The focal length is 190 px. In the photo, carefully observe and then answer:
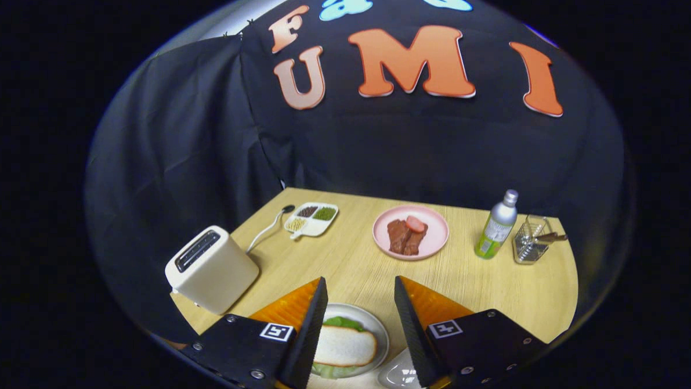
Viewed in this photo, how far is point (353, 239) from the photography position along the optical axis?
19.29 inches

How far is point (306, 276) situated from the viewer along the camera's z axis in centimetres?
39.6

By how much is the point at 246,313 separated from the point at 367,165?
2.209ft

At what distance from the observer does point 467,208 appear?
1.840ft

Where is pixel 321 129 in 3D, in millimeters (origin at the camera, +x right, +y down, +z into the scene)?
(-100, -305, 730)

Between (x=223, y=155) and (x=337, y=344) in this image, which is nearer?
(x=337, y=344)

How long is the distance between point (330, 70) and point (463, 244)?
73.9cm

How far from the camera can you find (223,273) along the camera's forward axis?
0.31 m

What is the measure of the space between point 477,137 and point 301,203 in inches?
25.71

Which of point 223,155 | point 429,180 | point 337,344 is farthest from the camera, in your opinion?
point 223,155

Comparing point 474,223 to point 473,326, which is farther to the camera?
point 474,223

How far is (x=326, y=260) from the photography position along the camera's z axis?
0.44m

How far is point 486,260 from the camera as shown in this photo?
0.32m

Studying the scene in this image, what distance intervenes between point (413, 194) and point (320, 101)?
53.3 centimetres

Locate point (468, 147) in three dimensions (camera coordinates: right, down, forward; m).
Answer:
(0.353, -0.162, 0.456)

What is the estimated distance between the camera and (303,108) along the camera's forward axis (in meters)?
0.70

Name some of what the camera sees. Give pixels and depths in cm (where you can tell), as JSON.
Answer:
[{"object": "cream toaster", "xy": [212, 267], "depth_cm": 28.9}, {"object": "pink plate", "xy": [433, 234], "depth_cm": 44.0}, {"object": "green-labelled bottle", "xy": [495, 226], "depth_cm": 27.4}, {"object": "wire basket", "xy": [531, 240]}, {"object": "white plate", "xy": [379, 329], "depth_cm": 23.6}]

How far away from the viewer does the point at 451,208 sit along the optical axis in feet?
1.72
